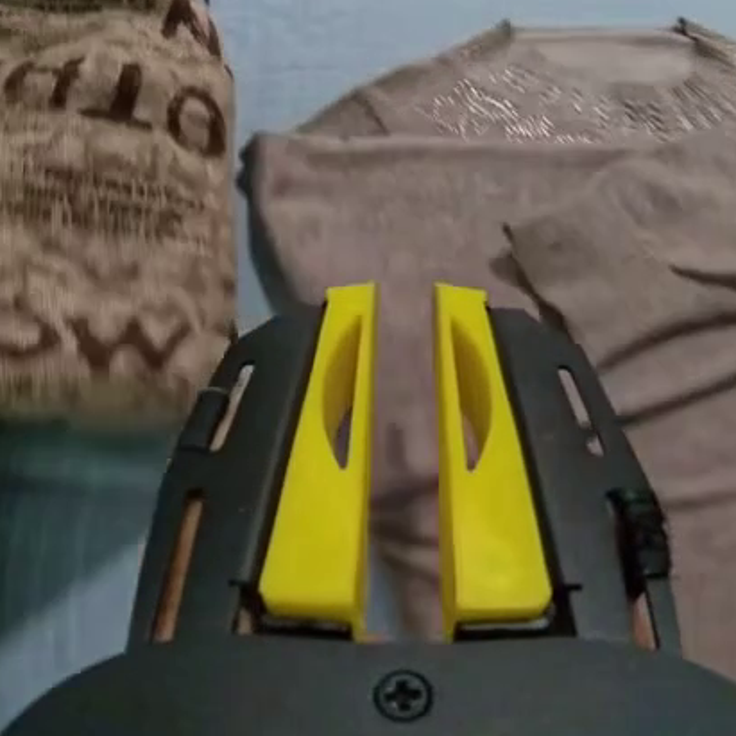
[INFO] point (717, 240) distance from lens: 253 mm
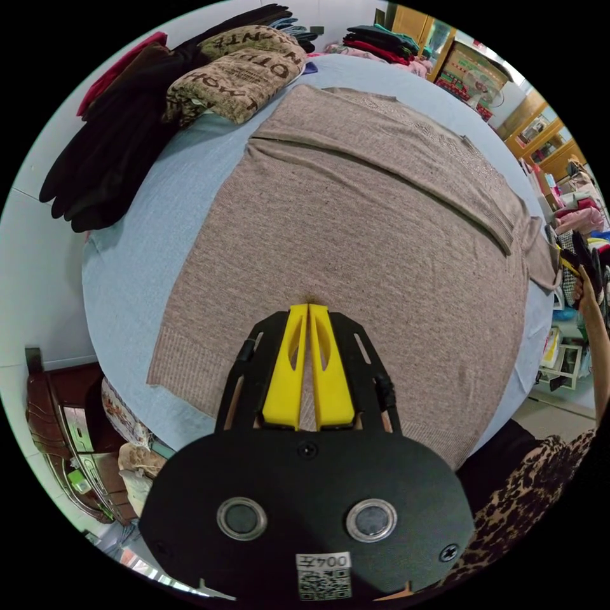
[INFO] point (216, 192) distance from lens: 192 mm
